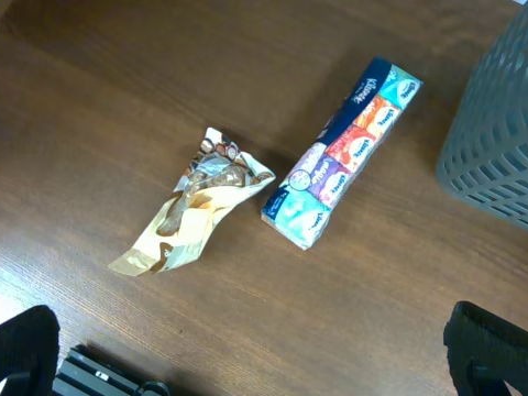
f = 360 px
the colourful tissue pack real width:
6.7 cm
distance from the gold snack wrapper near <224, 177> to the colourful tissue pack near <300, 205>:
9.7 cm
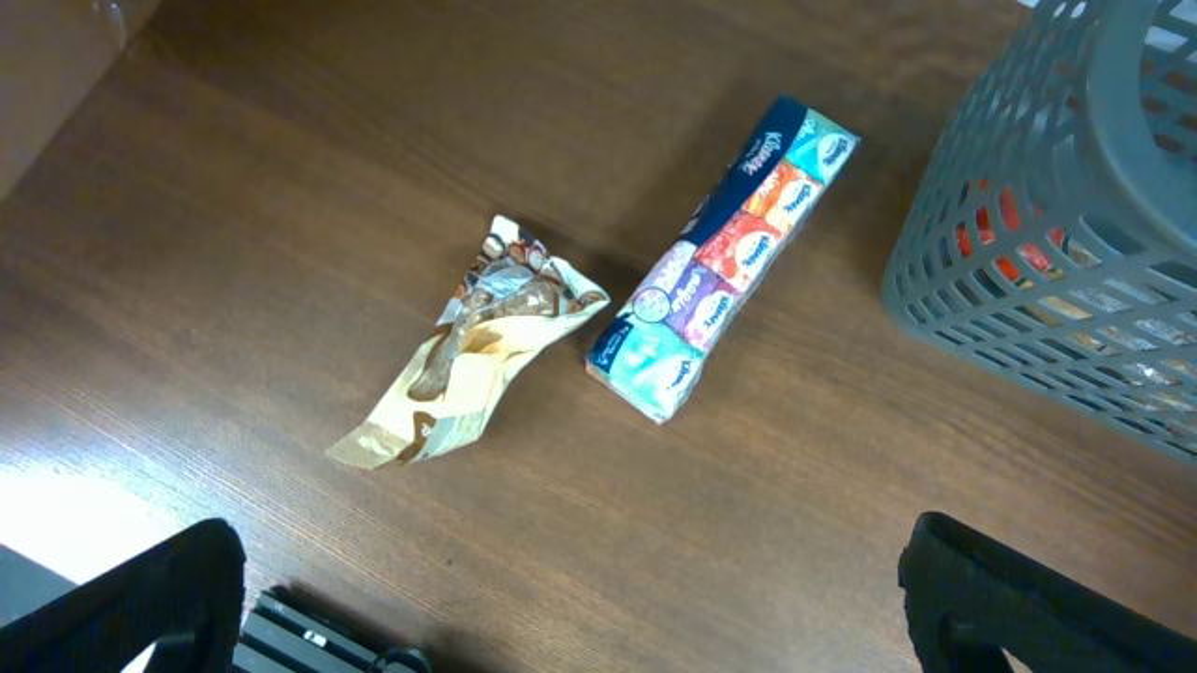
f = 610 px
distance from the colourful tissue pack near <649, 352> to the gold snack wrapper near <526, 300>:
9.5 cm
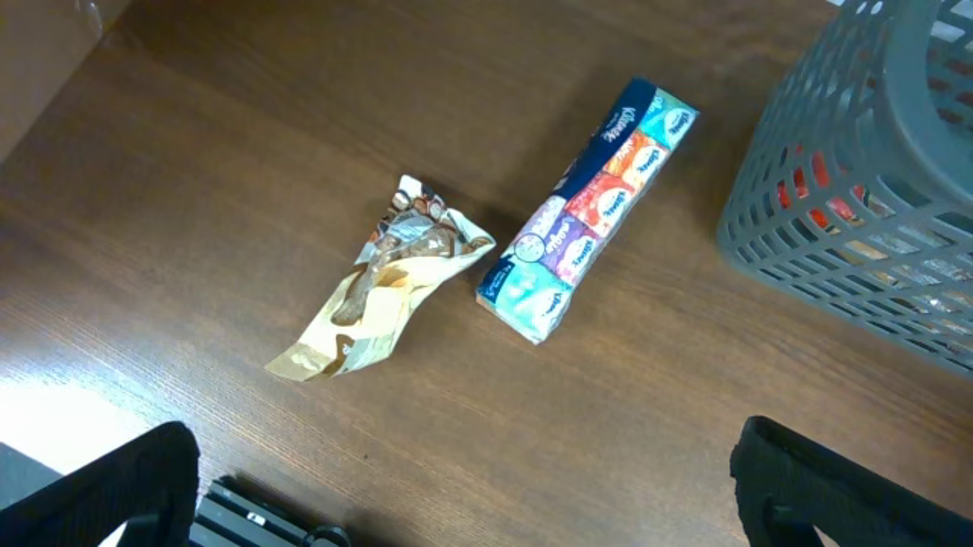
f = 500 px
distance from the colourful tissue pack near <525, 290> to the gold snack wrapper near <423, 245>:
9.7 cm
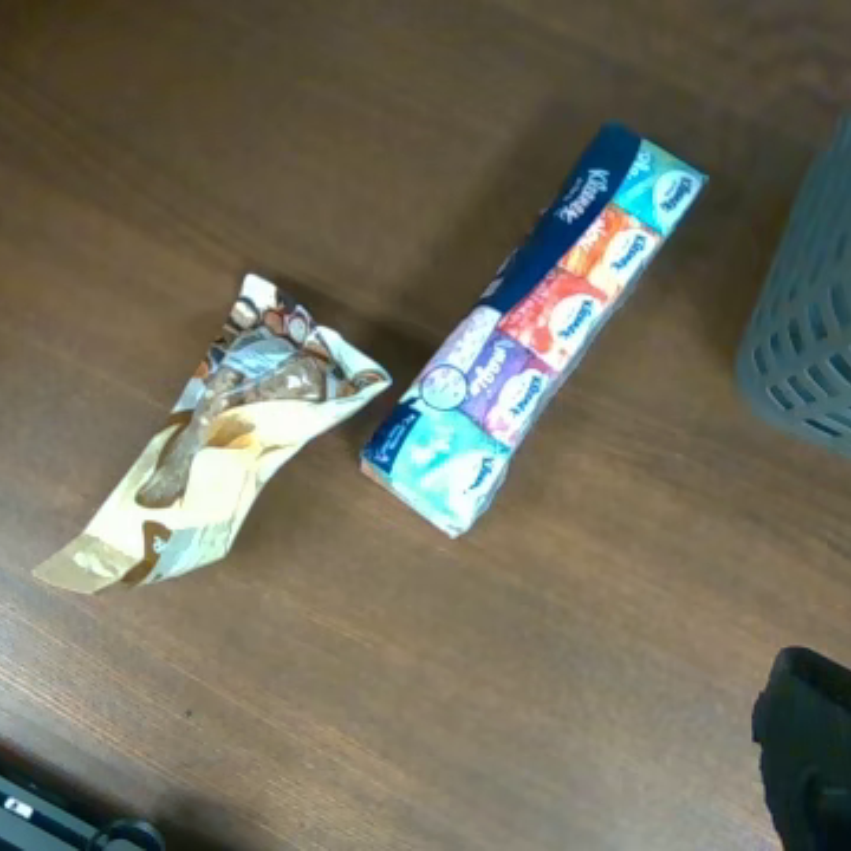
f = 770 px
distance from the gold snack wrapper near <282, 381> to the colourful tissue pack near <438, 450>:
9.5 cm
